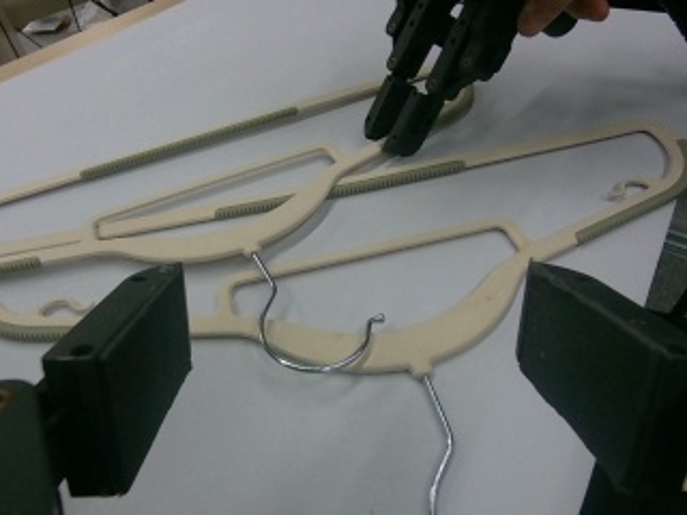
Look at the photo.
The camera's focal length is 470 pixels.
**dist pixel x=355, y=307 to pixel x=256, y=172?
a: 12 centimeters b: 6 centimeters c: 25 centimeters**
a

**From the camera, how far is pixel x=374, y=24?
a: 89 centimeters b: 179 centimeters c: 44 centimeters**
c

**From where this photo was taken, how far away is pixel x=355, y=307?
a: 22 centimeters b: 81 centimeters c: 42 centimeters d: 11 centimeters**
a

